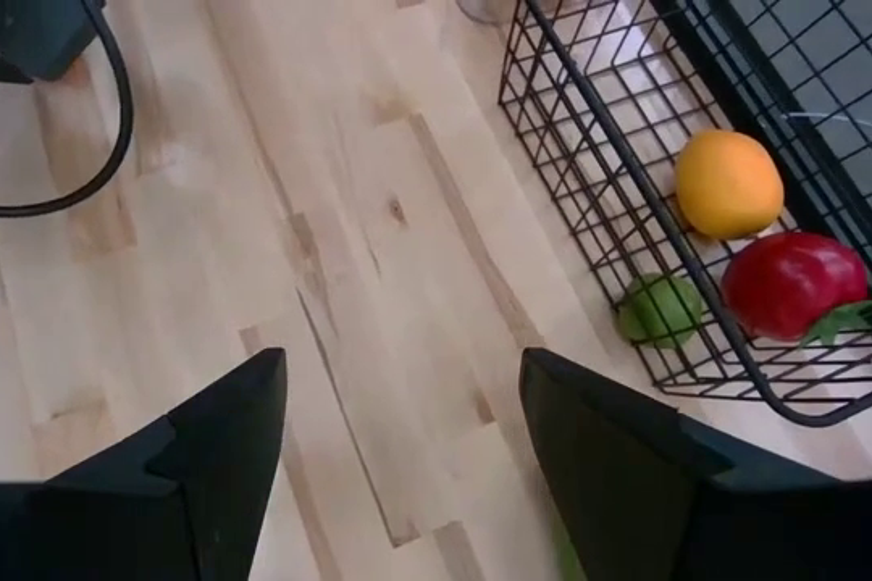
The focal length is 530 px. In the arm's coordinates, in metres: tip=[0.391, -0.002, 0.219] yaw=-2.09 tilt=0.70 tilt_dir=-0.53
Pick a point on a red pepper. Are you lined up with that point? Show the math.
Red pepper: pixel (795, 283)
Where the gripper would land if lowered vertically: (377, 438)
Gap right in the picture ≈ 0.243 m
Gap up in the picture ≈ 0.085 m
Picture right, in the arm's axes = (cos(yaw), sin(yaw)) = (cos(-2.09), sin(-2.09)) = (-0.496, -0.868)
Picture up, in the arm's axes = (-sin(yaw), cos(yaw)) = (0.868, -0.496)
Move = gap right · picture right + gap up · picture up = 0.243 · (-0.496, -0.868) + 0.085 · (0.868, -0.496) = (-0.047, -0.253) m
Target = tip + move = (0.391, -0.002) + (-0.047, -0.253) = (0.344, -0.255) m
Length of the move = √((-0.047)² + (-0.253)²) = 0.257 m
Lined up (within 0.02 m)? 0.257 ≥ 0.02, so no
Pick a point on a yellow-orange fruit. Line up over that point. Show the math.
Yellow-orange fruit: pixel (727, 175)
Where the gripper would land if lowered vertically: (377, 438)
Gap right in the picture ≈ 0.223 m
Gap up in the picture ≈ 0.160 m
Picture right, in the arm's axes = (cos(yaw), sin(yaw)) = (cos(-2.09), sin(-2.09)) = (-0.496, -0.868)
Picture up, in the arm's axes = (-sin(yaw), cos(yaw)) = (0.868, -0.496)
Move = gap right · picture right + gap up · picture up = 0.223 · (-0.496, -0.868) + 0.160 · (0.868, -0.496) = (0.028, -0.273) m
Target = tip + move = (0.391, -0.002) + (0.028, -0.273) = (0.419, -0.275) m
Length of the move = √(0.028² + (-0.273)²) = 0.274 m
Lined up before moving (within 0.02 m)? 0.274 ≥ 0.02, so no
